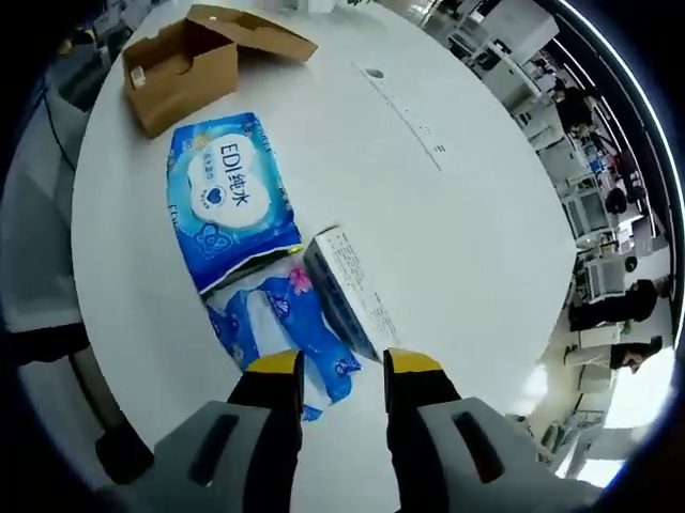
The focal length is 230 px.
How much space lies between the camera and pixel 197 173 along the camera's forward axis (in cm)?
17.4

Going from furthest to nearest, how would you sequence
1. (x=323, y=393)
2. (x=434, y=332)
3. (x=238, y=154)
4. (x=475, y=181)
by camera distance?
(x=475, y=181)
(x=434, y=332)
(x=238, y=154)
(x=323, y=393)

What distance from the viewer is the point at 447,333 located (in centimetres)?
25.4

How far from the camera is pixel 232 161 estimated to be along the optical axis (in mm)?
188

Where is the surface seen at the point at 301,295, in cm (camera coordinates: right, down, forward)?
(-3.4, 3.4, 17.7)

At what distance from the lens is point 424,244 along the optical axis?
0.896 ft

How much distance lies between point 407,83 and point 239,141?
0.384 meters

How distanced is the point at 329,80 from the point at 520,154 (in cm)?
56.0

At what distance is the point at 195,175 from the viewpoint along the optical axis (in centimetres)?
17.3

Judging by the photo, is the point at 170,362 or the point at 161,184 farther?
the point at 161,184

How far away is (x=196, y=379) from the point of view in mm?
167

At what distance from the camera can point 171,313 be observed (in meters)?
0.176

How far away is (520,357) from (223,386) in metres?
0.465

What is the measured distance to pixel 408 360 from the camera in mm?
89

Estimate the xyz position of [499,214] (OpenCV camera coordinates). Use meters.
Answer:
(0.287, -0.072, 0.341)

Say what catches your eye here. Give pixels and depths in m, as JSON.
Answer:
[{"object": "blue wipes pack", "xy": [230, 198], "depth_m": 0.179}, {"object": "small white carton", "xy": [353, 289], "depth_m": 0.170}]

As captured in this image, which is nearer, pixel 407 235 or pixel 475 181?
pixel 407 235

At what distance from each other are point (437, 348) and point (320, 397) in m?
0.167
